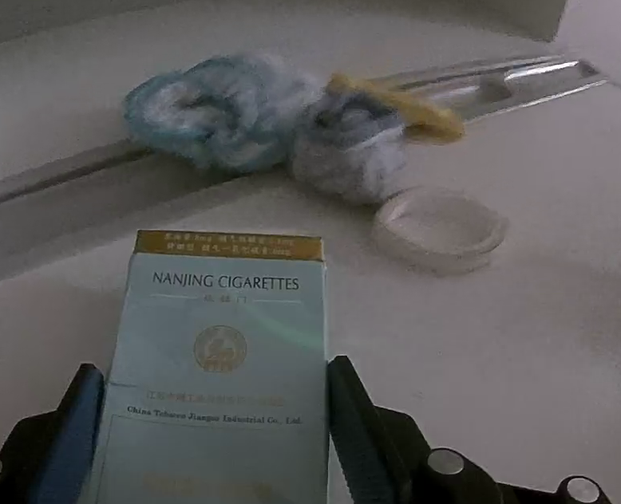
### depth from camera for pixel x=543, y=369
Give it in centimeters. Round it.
Roughly 19 centimeters.

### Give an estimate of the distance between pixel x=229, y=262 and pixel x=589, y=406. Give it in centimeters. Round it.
Roughly 16 centimeters.

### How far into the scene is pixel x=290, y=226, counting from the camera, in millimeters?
Roughly 217 millimeters.

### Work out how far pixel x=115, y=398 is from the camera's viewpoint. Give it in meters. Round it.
Roughly 0.11 meters.

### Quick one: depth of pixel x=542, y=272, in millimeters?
Roughly 228 millimeters.

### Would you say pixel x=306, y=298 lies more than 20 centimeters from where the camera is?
No.

